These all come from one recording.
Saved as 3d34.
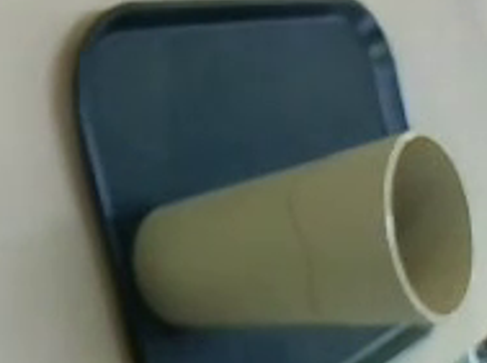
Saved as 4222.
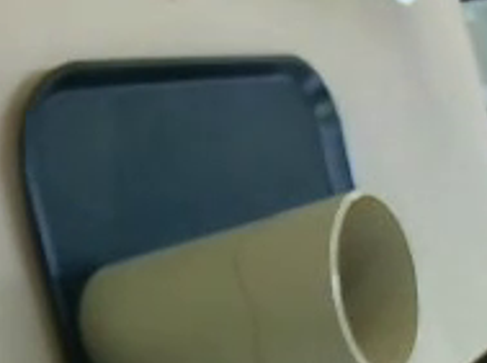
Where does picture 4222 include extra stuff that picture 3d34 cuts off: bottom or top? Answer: top
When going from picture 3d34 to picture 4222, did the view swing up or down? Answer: up
